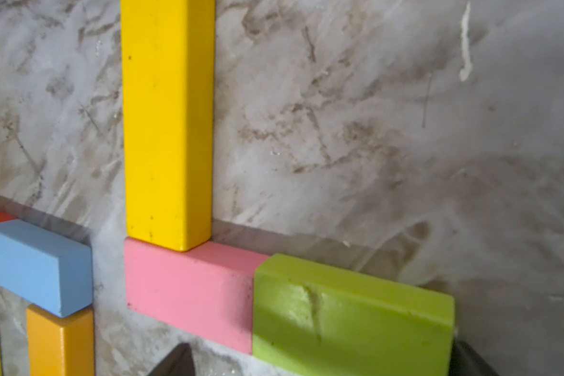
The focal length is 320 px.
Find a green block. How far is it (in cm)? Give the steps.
Location: (356, 330)
Opposite edges: (254, 314), (448, 362)
Apparent span = sqrt((448 - 254)^2 + (362 - 314)^2) = 200 px
Actual span: about 5.8 cm
Depth = focal length * actual span / apparent span = 320 * 5.8 / 200 = 9.3 cm
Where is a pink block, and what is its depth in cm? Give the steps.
Location: (190, 288)
Opposite edges: (180, 328), (201, 244)
Apparent span = sqrt((201 - 180)^2 + (328 - 244)^2) = 87 px
Actual span: about 3.0 cm
Depth = focal length * actual span / apparent span = 320 * 3.0 / 87 = 11.0 cm
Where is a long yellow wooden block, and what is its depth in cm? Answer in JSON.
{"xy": [62, 354], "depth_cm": 15.2}
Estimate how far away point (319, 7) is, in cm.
9.9
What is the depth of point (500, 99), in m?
0.084
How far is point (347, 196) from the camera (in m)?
0.104
